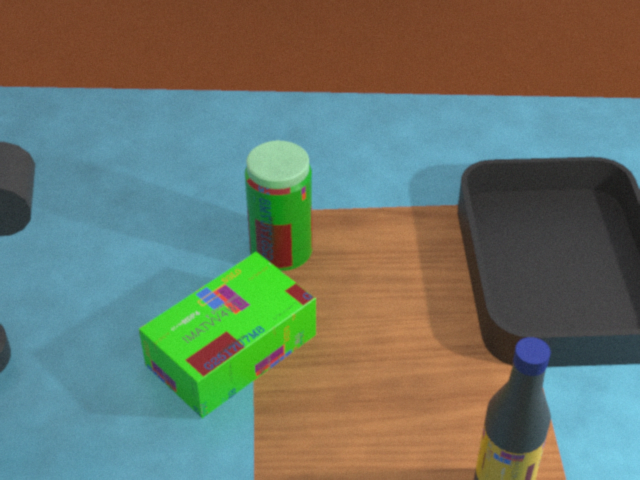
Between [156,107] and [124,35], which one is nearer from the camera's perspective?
[156,107]

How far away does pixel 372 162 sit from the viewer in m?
1.45

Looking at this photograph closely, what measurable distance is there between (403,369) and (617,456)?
251 millimetres

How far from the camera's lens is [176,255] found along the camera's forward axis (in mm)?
1323

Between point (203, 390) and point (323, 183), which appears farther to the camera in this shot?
point (323, 183)

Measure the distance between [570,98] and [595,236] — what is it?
299 millimetres

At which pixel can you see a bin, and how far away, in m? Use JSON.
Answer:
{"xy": [554, 257], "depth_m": 1.315}

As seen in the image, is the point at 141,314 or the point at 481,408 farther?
the point at 141,314

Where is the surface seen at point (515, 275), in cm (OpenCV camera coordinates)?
(24.3, 4.4, 129.3)

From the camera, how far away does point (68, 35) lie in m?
3.02

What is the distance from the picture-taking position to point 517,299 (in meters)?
1.26

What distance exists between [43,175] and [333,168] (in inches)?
15.74

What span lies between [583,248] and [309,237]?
13.84 inches

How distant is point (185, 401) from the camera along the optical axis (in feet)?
3.79

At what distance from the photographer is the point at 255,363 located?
3.813ft

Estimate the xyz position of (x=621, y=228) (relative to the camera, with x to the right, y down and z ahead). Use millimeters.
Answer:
(392, -15, 1353)

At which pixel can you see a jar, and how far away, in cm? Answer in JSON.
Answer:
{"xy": [279, 203], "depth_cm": 121.4}

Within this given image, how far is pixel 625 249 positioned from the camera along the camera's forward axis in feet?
4.35

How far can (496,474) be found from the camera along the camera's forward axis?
1.01 metres
